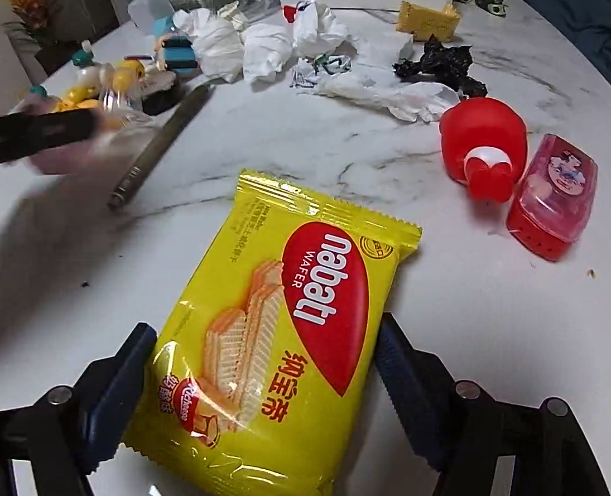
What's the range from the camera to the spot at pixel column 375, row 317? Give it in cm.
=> 10.6 cm.
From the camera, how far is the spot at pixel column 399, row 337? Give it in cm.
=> 10.0 cm.
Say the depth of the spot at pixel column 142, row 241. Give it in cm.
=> 16.1 cm.
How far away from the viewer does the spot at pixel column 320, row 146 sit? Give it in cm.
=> 19.4 cm.
